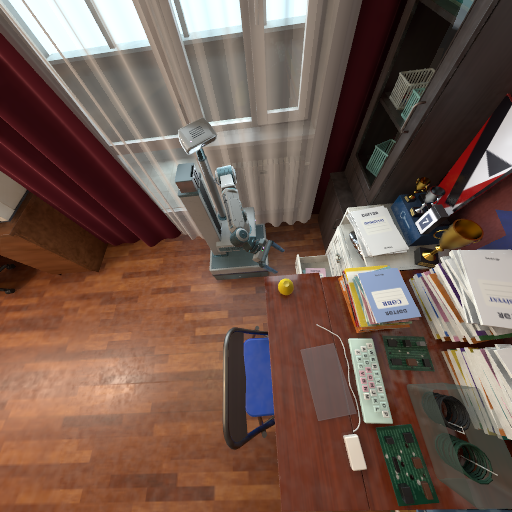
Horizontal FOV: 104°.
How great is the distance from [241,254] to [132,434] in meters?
1.494

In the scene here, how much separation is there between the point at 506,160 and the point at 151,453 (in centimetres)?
238.1

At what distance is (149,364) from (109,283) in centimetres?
91.1

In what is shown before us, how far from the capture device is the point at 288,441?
0.745 metres

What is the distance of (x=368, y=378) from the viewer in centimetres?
79.0

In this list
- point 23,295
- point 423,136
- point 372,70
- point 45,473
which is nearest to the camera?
point 423,136

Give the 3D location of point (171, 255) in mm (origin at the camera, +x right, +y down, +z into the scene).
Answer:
(-862, -5, 2044)

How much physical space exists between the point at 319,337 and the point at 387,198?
0.885 meters

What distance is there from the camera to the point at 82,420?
1468 mm

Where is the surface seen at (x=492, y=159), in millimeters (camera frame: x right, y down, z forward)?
(873, -356, 740)

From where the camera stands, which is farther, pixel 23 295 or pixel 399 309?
pixel 23 295

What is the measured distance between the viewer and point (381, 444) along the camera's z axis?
0.716 meters

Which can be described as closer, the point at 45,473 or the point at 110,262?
the point at 45,473

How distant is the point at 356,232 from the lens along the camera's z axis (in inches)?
43.93

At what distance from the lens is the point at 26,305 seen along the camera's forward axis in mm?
1933

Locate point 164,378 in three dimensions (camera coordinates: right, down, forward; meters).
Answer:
(-0.705, 0.944, 1.544)

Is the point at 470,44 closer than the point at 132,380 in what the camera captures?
Yes

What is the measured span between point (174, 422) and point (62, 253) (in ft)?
5.304

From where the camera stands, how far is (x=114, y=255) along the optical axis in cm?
210.6

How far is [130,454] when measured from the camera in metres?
1.355

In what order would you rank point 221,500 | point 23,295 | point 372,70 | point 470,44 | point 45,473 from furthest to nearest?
point 23,295, point 45,473, point 221,500, point 372,70, point 470,44

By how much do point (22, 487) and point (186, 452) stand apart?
1108 millimetres

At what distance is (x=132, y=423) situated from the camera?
1.433 metres
